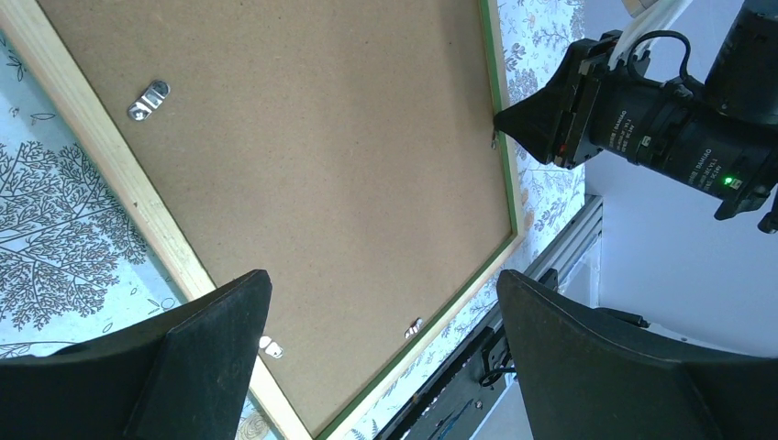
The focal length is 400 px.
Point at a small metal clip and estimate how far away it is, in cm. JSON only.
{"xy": [147, 104], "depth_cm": 19.3}
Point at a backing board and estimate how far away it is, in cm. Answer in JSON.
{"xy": [319, 160], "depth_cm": 26.1}
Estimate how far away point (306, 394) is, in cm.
29.2
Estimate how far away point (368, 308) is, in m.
0.318
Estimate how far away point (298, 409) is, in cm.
29.0
